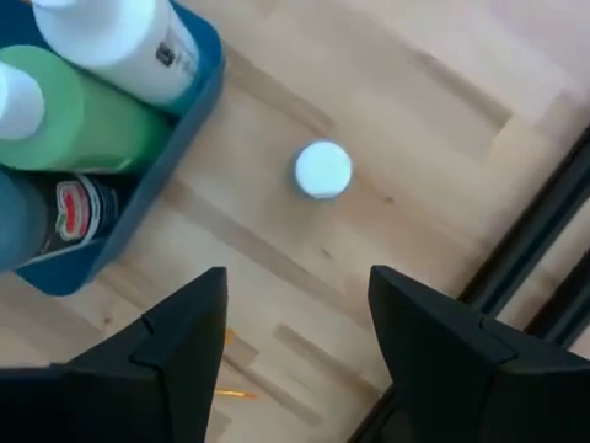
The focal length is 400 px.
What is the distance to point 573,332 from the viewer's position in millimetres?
287

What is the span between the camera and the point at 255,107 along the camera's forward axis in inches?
11.33

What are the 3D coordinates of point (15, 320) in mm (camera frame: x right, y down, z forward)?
(-221, 78, 301)

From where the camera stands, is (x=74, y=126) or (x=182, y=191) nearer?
(x=74, y=126)

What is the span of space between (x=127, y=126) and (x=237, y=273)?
0.140 meters

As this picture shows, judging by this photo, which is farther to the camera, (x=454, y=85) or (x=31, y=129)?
(x=454, y=85)

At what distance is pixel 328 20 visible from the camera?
28.2 cm

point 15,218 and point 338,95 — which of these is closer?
point 15,218

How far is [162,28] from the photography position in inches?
6.31

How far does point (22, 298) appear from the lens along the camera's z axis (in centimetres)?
29.9

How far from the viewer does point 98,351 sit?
0.060m

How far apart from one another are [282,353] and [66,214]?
0.187 metres

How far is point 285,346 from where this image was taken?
305 mm

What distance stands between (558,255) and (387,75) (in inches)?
6.96

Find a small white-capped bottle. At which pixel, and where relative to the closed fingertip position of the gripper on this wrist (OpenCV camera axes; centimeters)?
(321, 169), offset (0.9, -4.3, 8.5)

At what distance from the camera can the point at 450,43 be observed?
11.21 inches

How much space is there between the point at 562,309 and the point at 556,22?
0.198 m

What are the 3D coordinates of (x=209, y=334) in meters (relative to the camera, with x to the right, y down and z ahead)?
(-0.018, 0.023, 0.082)
